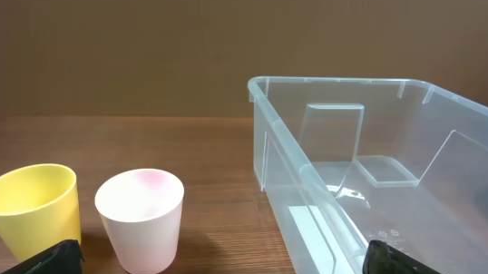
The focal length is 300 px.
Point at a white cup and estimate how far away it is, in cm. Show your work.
Location: (140, 196)
Edge pixels: (130, 272), (142, 169)
Apparent size = √((142 - 130)² + (272 - 169)²) = 104 px
Real size ≈ 9.7 cm
Distance = focal length × real size / apparent size = 300 × 9.7 / 104 = 28.0 cm
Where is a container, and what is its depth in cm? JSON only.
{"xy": [384, 153], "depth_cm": 49.2}
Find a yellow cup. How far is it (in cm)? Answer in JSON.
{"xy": [27, 200], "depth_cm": 29.6}
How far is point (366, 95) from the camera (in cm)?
44.2
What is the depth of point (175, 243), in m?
0.28
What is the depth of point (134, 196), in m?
0.30
